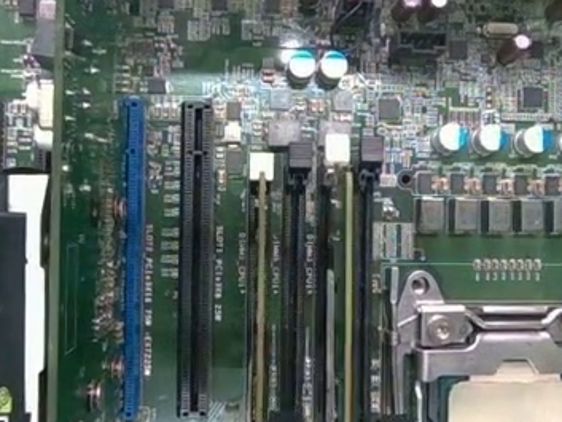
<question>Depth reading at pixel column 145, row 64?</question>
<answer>18.9 centimeters</answer>
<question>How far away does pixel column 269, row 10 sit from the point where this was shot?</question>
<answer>19.0 centimeters</answer>
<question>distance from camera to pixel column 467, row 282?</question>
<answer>19.3 centimeters</answer>
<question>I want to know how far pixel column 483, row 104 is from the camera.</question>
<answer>19.4 centimeters</answer>
